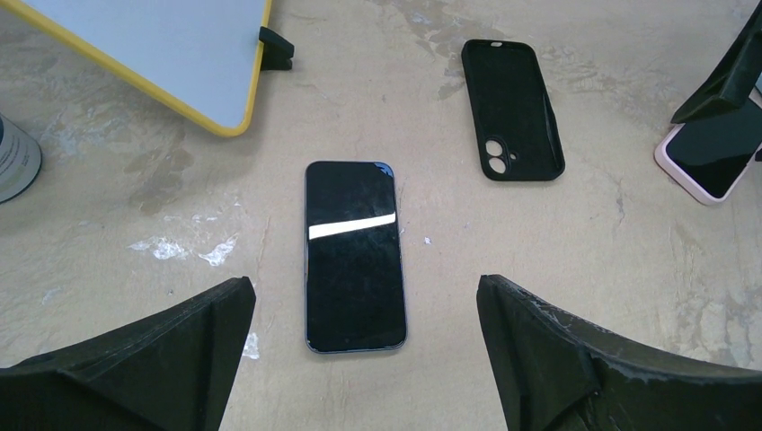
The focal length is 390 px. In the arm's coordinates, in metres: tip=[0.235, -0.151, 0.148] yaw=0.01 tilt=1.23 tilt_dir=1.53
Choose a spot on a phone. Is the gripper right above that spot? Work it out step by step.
Phone: pixel (356, 319)
Spot straight below the gripper: (346, 327)
Error right in the picture ≈ 0.006 m
Error up in the picture ≈ 0.005 m
Picture right, in the arm's axes = (cos(yaw), sin(yaw)) = (cos(0.01), sin(0.01)) = (1.000, 0.010)
Picture up, in the arm's axes = (-sin(yaw), cos(yaw)) = (-0.010, 1.000)
Move = error right × picture right + error up × picture up = 0.006 × (1.000, 0.010) + 0.005 × (-0.010, 1.000) = (0.006, 0.005) m
New position = tip + move = (0.235, -0.151) + (0.006, 0.005) = (0.241, -0.146) m
Length of the move = √(0.006² + 0.005²) = 0.008 m
Lined up (within 0.02 m)? 0.008 < 0.02, so yes
